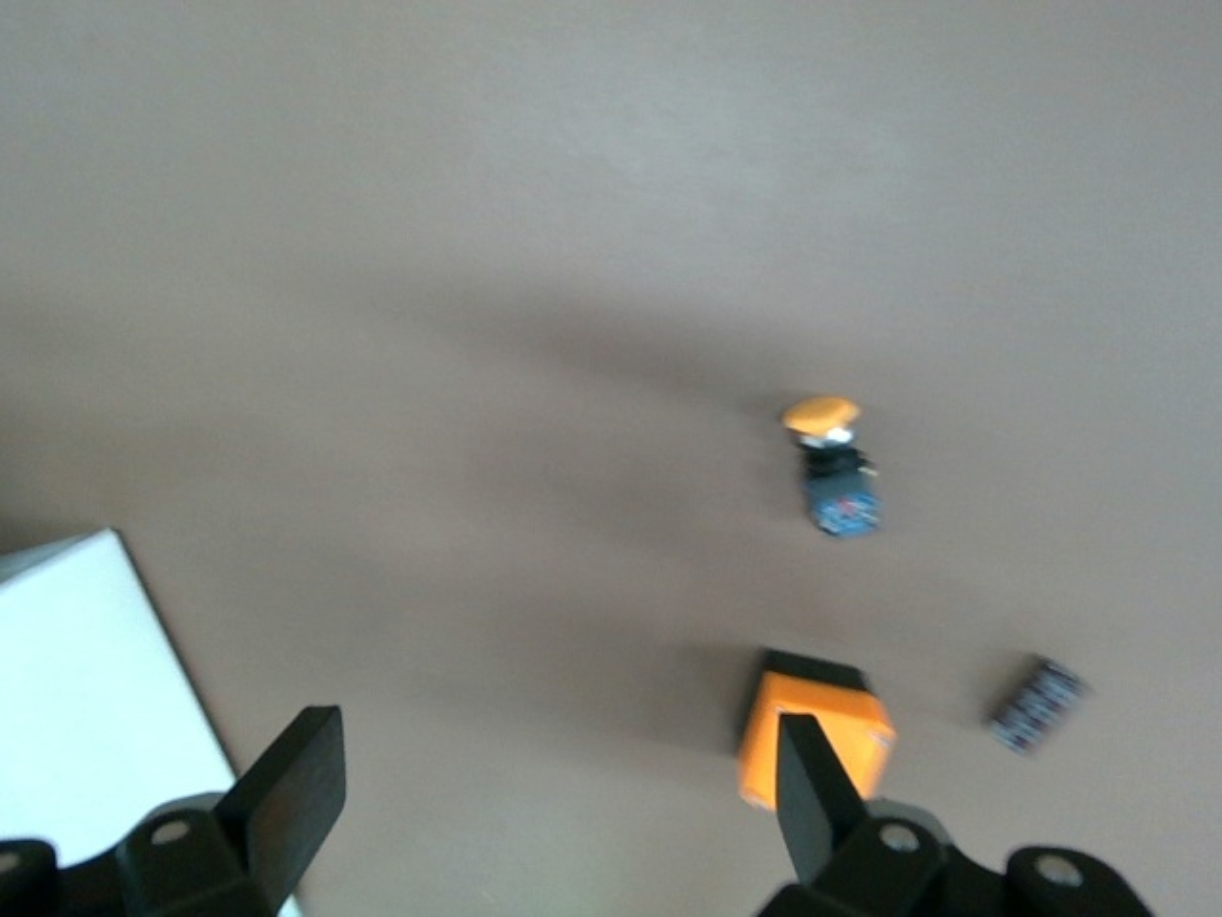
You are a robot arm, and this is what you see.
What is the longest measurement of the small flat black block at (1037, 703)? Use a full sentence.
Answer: A ruler laid along the small flat black block at (1037, 703) would read about 0.063 m.
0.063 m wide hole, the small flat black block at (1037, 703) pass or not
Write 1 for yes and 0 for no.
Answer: 1
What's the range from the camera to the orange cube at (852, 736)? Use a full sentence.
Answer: The distance from the camera to the orange cube at (852, 736) is 0.449 m.
